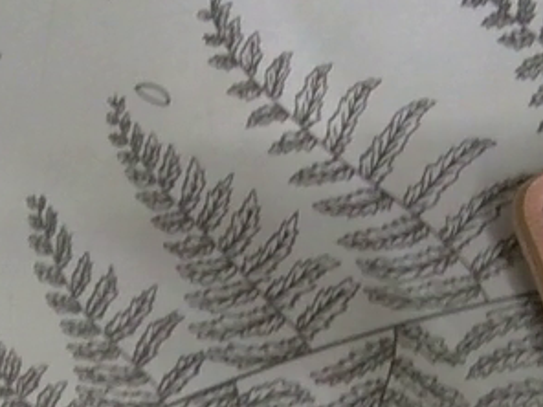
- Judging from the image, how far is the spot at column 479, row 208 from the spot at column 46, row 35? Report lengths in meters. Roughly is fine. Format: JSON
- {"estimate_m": 0.07}
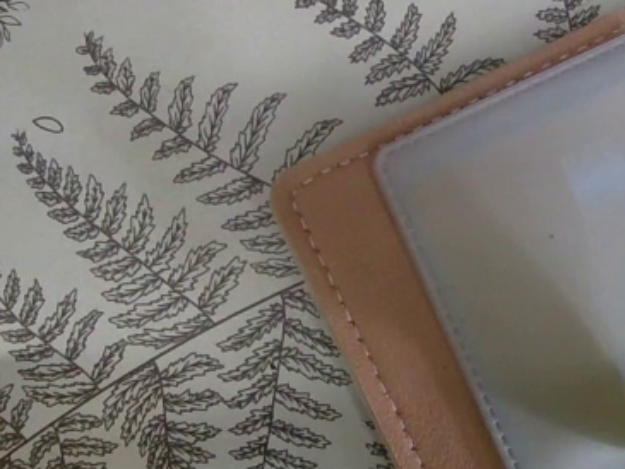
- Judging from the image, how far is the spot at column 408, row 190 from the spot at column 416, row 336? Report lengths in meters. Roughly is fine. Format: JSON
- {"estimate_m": 0.02}
